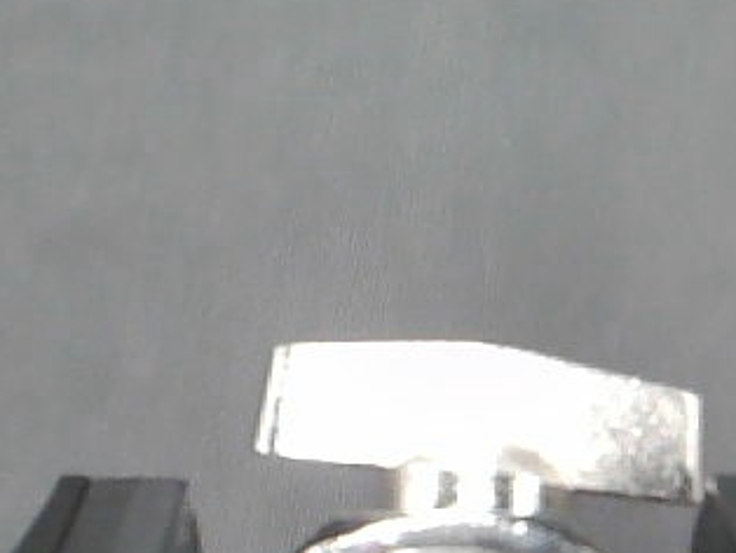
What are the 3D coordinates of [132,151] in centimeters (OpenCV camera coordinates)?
(-11.0, -5.9, 55.3)

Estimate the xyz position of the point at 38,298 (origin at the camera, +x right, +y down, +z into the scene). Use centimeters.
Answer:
(-13.9, 0.9, 50.5)

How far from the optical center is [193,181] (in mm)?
543

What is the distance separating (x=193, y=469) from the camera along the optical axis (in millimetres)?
458

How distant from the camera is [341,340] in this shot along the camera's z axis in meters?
0.493

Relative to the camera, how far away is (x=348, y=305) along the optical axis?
0.502 metres

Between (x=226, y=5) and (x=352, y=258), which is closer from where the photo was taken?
(x=352, y=258)

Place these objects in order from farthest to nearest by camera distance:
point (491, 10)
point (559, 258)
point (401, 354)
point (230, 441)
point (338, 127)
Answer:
point (491, 10)
point (338, 127)
point (559, 258)
point (230, 441)
point (401, 354)

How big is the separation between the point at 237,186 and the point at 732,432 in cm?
24.5

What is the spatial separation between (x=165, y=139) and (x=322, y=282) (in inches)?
4.46

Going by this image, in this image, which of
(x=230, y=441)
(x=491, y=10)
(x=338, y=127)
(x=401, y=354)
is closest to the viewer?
(x=401, y=354)

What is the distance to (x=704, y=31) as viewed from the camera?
1.977 feet

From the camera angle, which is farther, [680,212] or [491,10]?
[491,10]

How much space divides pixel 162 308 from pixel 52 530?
0.400 metres

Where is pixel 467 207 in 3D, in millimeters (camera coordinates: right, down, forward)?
(46, -32, 533)

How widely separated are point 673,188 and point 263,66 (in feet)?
0.697

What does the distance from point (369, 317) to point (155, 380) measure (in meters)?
0.092

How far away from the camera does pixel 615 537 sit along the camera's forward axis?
376 mm

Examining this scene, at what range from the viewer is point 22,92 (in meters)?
0.575

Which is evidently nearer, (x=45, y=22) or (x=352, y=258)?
(x=352, y=258)

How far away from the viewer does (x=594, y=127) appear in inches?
22.14

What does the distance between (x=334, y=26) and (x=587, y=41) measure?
5.22 inches

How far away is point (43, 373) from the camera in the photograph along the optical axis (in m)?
0.484
